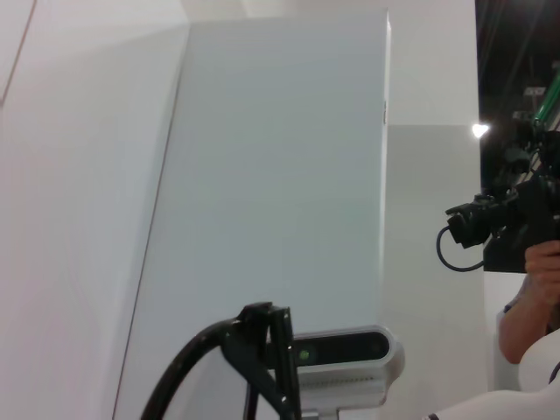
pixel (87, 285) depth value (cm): 71
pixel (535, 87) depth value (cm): 481
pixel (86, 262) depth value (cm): 71
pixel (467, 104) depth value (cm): 214
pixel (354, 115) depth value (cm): 91
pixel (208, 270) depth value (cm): 83
